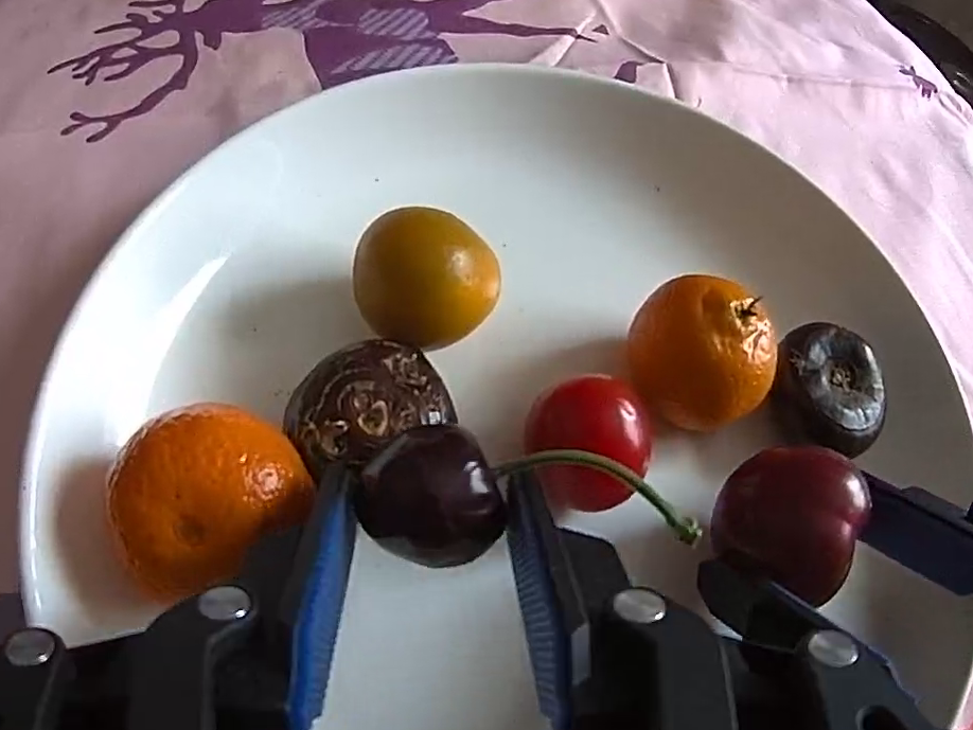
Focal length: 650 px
Query: To bring the dark cherry to the cherry tomato at (587, 440), should the robot move it toward the left or the right side of the image?
Result: Right
Query: In image coordinates, is the white plate at (639, 153) located right or left of the dark cherry?
Result: Right
Query: Determine if the brown patterned fruit at (369, 403) sits right or left of the white plate at (639, 153) in the picture.
Result: Left
Query: Is the dark cherry at a smaller or larger distance from the camera than the white plate at (639, 153)? Say closer or farther.
Result: Closer
